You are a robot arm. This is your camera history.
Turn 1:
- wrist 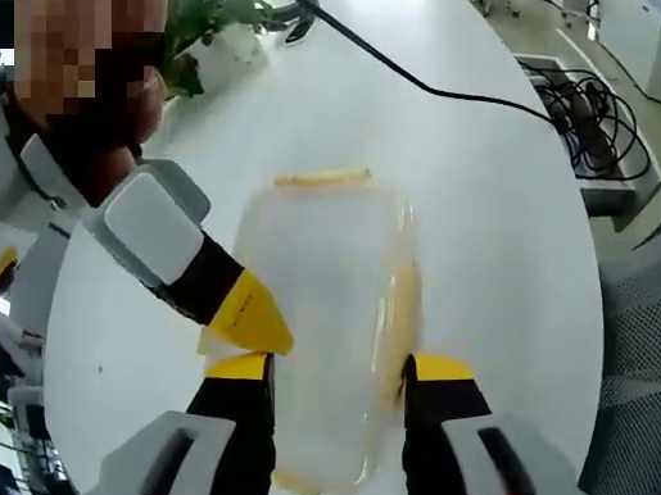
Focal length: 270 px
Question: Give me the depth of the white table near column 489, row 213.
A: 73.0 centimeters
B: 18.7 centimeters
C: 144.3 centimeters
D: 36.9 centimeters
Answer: B

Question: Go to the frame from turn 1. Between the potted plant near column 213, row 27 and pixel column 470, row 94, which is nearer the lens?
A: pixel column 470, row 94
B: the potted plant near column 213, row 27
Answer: A

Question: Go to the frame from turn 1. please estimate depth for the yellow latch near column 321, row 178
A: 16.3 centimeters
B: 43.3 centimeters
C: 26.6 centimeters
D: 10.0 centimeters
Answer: C

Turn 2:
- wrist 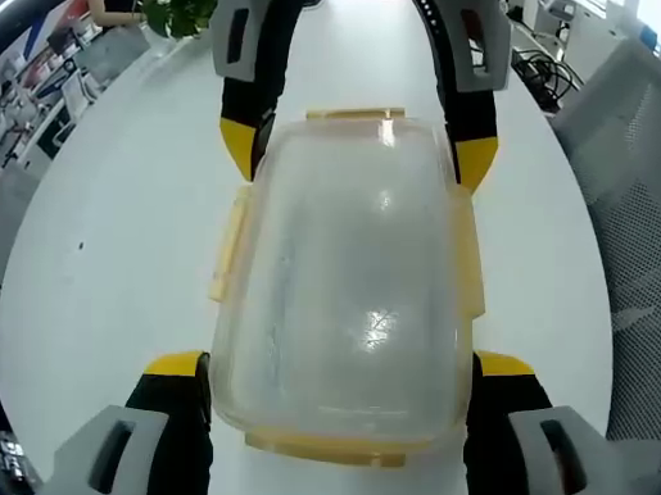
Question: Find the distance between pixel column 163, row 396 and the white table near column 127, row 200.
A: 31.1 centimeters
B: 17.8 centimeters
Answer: A

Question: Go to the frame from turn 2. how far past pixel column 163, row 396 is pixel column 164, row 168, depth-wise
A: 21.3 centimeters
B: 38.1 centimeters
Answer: A

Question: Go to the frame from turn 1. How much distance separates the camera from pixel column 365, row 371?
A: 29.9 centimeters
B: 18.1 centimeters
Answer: B

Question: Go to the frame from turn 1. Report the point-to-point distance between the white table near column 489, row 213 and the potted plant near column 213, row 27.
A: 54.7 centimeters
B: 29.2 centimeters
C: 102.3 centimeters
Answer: A

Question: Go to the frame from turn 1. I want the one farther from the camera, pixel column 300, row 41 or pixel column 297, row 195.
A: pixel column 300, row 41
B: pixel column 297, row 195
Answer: A

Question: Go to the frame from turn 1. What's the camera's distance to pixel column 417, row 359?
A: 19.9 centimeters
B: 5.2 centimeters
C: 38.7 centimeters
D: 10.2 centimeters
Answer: D

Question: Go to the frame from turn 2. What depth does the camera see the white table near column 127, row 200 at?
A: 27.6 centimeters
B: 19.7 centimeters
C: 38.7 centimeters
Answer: A

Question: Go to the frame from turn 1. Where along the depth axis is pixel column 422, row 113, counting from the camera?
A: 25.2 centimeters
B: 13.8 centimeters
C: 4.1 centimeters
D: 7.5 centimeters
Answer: A

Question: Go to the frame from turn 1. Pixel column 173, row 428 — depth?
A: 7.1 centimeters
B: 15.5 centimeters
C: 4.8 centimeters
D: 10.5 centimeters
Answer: C

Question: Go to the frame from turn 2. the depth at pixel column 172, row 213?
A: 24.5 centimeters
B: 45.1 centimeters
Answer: A

